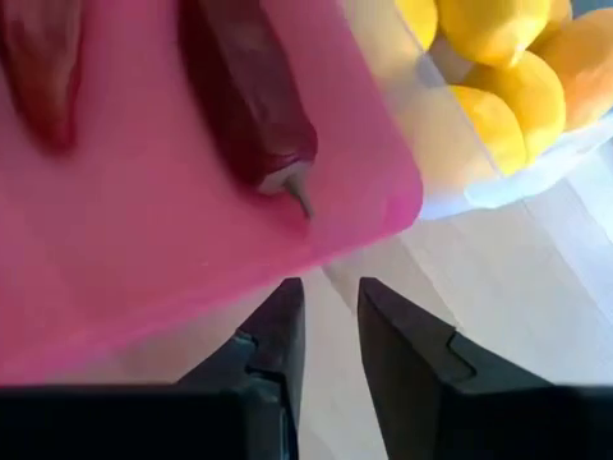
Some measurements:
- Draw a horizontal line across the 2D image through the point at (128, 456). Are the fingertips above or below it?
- above
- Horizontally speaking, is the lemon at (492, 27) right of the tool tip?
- yes
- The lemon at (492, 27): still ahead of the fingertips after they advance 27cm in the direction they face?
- no
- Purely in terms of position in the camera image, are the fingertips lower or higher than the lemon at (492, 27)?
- lower
